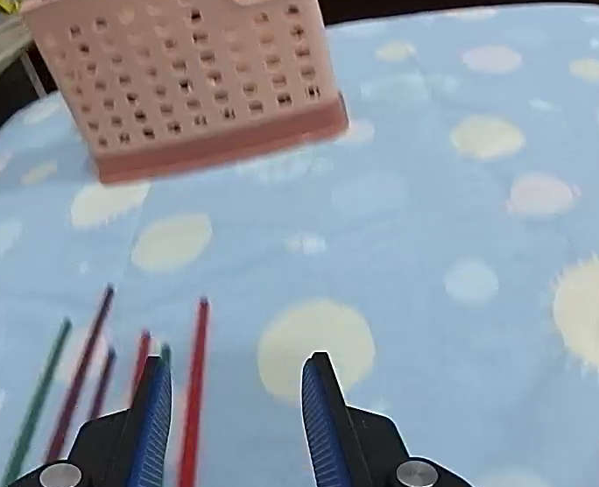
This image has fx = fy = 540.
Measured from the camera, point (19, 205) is 386 millimeters away.
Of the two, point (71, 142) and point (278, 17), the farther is point (71, 142).
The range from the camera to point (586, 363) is 199 millimeters.
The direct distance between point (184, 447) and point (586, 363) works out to 171 millimeters.
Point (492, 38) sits 420 millimeters from the camera.
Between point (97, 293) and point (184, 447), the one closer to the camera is point (184, 447).
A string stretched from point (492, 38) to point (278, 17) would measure 217 millimeters.
